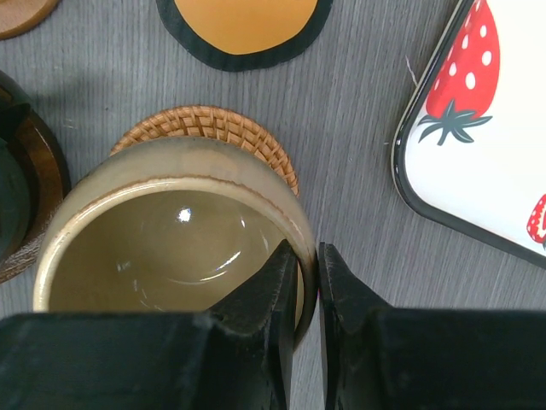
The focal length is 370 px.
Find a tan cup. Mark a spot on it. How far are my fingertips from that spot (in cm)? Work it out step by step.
Where the fingertips would meet: pixel (305, 248), depth ≈ 14.9 cm
Tan cup: pixel (174, 221), depth ≈ 16.2 cm
Forward = object depth - fingertip depth = 16.2 - 14.9 = 1.3 cm
Right of the fingertips ≈ -5.8 cm
Down from the fingertips ≈ -1.0 cm
Distance = √(forward² + right² + down²) = √(1.3² + (-5.8)² + (-1.0)²) = 6.0 cm
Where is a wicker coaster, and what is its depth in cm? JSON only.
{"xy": [214, 123], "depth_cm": 19.0}
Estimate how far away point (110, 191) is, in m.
0.10
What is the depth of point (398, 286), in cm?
26.9
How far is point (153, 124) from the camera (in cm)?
18.1
